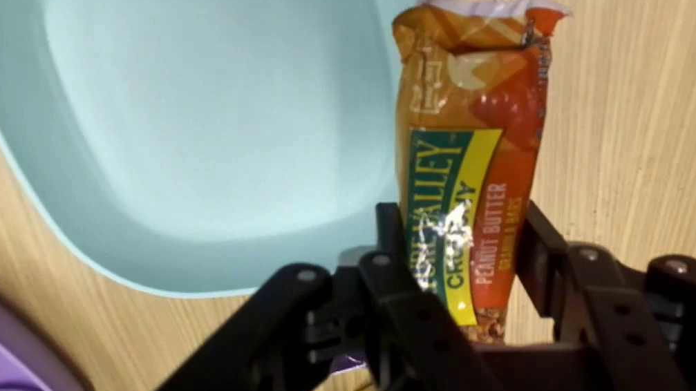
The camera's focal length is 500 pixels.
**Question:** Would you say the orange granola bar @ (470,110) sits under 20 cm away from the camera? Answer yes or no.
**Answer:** Yes.

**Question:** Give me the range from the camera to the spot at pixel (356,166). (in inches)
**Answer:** ~10.1 in.

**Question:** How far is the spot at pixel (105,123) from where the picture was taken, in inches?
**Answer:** ~9.6 in.

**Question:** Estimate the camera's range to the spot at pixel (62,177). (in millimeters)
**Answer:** ~241 mm.

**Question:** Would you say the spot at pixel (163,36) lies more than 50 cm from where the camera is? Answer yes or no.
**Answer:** No.

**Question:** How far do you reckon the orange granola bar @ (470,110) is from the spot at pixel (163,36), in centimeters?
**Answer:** ~15.7 cm.

